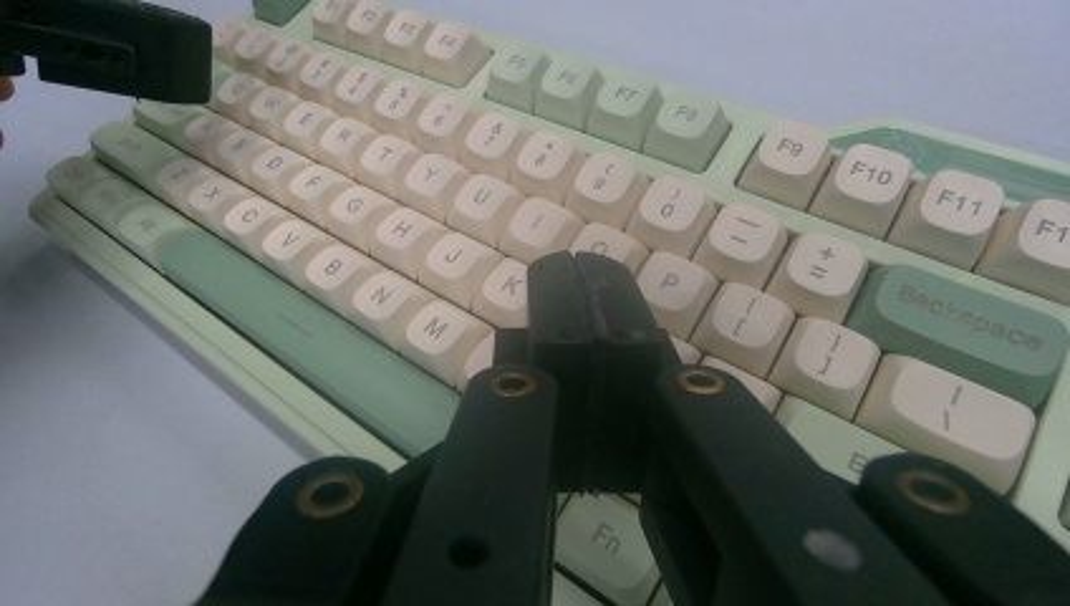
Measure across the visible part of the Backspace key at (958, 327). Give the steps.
Real span ≈ 1.7 cm
Edges: (943, 367), (973, 290)
Span in the image = √((973 − 943)² + (367 − 290)²) = 83 px
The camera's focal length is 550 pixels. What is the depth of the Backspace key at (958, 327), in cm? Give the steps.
Distance = focal length × real span ÷ span in the image = 550 × 1.7 ÷ 83 = 11.3 cm
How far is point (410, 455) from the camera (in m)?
0.124
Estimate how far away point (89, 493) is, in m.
0.157
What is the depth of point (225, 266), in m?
0.158
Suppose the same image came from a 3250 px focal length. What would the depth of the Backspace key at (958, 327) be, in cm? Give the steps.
Distance = focal length × real span ÷ span in the image = 3250 × 1.7 ÷ 83 = 66.6 cm
